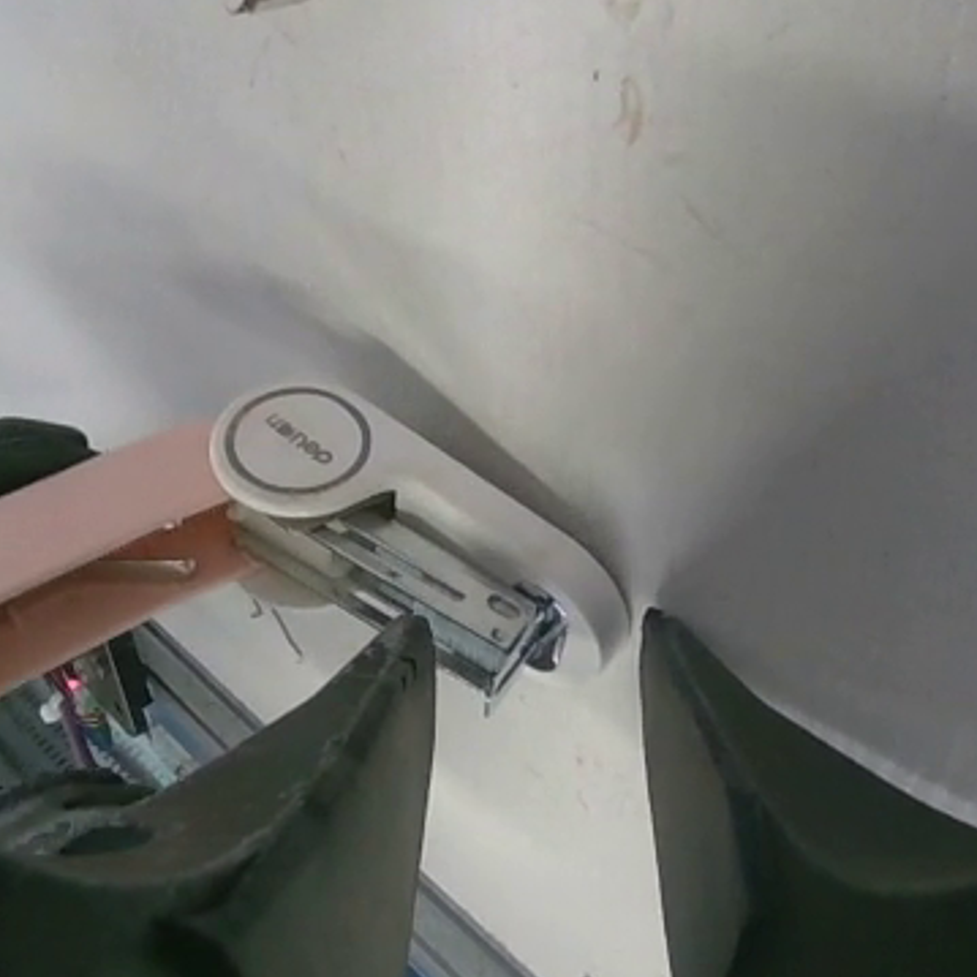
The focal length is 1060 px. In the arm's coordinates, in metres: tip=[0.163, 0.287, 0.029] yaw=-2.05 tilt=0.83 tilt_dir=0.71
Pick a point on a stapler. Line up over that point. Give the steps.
Stapler: pixel (306, 499)
Spot straight below the gripper: (538, 639)
Error right in the picture ≈ -0.031 m
Error up in the picture ≈ 0.017 m
Picture right, in the arm's axes = (cos(yaw), sin(yaw)) = (cos(-2.05), sin(-2.05)) = (-0.461, -0.887)
Picture up, in the arm's axes = (-sin(yaw), cos(yaw)) = (0.887, -0.461)
Move = error right × picture right + error up × picture up = -0.031 × (-0.461, -0.887) + 0.017 × (0.887, -0.461) = (0.029, 0.020) m
New position = tip + move = (0.163, 0.287) + (0.029, 0.020) = (0.192, 0.307) m
Length of the move = √(0.029² + 0.020²) = 0.035 m
Already lined up (within 0.02 m)? 0.035 ≥ 0.02, so no
